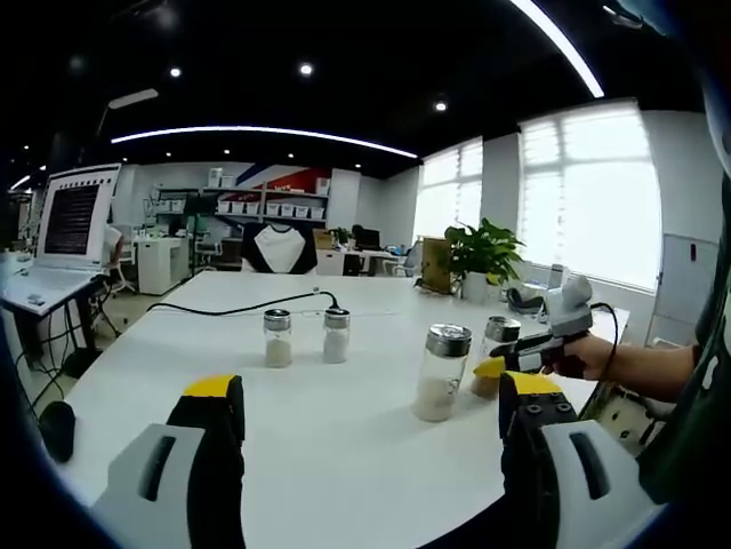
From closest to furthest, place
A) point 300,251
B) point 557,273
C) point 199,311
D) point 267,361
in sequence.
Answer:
1. point 267,361
2. point 199,311
3. point 557,273
4. point 300,251

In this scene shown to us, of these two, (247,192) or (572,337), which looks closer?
(572,337)

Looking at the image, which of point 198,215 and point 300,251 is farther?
point 198,215

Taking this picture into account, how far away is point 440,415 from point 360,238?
11.044 feet

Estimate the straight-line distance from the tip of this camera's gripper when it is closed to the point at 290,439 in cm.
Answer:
17.5

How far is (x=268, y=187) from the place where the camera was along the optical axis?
476.5cm

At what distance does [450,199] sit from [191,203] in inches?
163.00

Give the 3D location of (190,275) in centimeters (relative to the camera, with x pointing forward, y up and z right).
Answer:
(327.0, -5.0, -319.2)

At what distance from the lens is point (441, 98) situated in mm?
2379

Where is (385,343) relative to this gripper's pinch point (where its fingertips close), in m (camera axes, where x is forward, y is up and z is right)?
(0.370, -0.101, 0.027)

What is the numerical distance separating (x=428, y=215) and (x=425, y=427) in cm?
411.3

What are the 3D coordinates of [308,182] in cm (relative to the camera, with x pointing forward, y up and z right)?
(505.6, 203.8, -148.1)

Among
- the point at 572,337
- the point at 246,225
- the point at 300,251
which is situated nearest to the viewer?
the point at 572,337

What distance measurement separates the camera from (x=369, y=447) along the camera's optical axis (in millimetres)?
209

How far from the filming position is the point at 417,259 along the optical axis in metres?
3.06

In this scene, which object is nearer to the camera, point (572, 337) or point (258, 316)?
point (572, 337)

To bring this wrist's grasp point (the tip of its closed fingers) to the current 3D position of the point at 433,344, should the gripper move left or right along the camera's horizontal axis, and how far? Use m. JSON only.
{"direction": "right", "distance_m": 0.069}

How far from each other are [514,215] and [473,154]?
127.9cm

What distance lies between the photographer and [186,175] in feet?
12.80

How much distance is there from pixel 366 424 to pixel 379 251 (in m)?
3.38

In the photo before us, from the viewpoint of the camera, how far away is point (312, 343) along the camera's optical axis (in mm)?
455

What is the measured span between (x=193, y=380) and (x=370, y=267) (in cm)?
416.2

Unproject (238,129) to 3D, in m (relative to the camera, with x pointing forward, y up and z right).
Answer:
(2.692, 2.120, -2.028)

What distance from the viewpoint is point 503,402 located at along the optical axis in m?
0.09

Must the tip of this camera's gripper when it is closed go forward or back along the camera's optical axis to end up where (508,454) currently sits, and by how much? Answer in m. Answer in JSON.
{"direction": "back", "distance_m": 0.067}

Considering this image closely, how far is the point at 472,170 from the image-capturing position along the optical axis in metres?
3.08

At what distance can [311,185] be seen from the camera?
5073 millimetres
